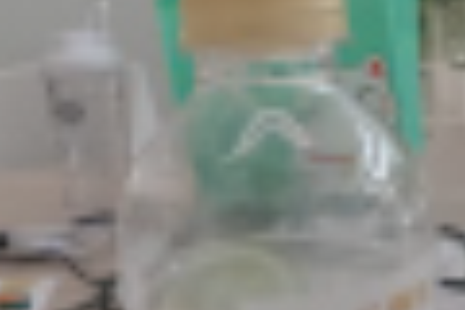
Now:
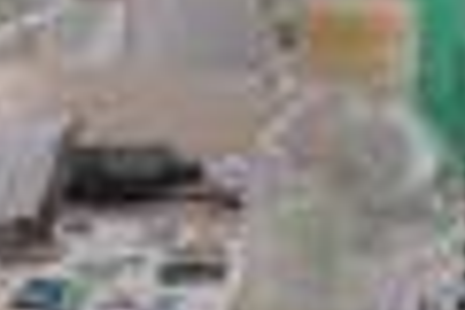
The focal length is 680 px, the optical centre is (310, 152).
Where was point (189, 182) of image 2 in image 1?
out of view
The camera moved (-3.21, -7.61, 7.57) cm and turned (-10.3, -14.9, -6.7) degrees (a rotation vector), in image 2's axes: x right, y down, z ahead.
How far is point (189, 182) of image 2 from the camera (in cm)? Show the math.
Same point in image 1: out of view, so can't triangulate
Estimated depth ≈ 60.4 cm
